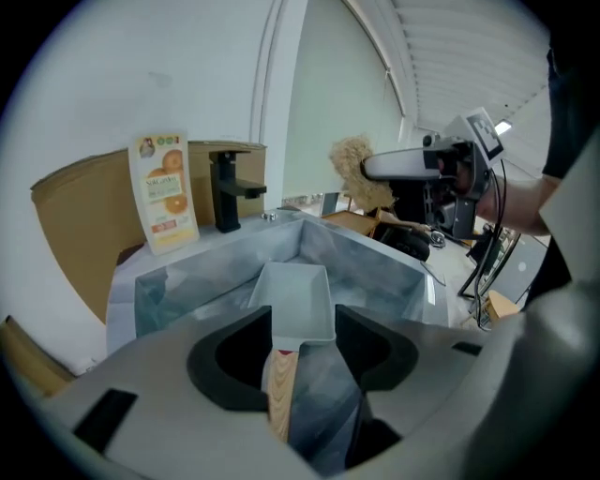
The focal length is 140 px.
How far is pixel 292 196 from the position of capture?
0.871m

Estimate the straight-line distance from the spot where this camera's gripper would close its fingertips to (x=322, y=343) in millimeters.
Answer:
159

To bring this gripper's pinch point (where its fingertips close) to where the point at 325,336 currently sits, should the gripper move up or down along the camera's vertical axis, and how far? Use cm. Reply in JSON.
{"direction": "down", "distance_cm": 13.2}

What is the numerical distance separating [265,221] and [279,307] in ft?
0.719

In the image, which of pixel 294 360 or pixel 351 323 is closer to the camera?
pixel 351 323

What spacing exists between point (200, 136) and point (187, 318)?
422mm

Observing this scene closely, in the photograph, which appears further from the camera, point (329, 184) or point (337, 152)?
point (329, 184)

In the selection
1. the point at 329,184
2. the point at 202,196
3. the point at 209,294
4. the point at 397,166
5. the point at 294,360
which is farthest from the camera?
the point at 329,184

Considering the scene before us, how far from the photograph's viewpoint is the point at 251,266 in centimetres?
33.6

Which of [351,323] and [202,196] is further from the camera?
[202,196]

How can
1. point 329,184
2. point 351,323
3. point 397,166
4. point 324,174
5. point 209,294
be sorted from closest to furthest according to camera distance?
point 351,323 < point 397,166 < point 209,294 < point 324,174 < point 329,184

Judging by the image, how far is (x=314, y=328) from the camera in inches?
9.82

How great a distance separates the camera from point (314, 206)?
1431mm

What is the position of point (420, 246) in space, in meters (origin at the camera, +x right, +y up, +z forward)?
(0.896, -0.063, 0.897)

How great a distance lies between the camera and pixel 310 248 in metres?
0.436

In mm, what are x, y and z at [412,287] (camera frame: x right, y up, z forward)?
(244, -110, 258)

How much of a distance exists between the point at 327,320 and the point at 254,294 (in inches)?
6.17

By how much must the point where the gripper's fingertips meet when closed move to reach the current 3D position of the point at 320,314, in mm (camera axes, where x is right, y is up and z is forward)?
(29, -110, 168)

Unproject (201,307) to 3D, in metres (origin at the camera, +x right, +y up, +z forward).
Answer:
(-0.226, -0.156, 0.256)

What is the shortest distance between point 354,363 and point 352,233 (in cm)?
32.4

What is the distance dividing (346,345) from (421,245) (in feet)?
3.946

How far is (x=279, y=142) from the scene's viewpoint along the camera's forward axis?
41.0 cm

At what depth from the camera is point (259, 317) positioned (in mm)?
72

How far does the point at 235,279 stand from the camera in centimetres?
31.2

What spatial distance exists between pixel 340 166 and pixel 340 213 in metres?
0.938

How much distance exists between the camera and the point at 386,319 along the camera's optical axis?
6.4 cm

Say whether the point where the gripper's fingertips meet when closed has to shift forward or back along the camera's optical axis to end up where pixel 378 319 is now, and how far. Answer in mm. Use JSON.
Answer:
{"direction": "back", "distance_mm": 44}
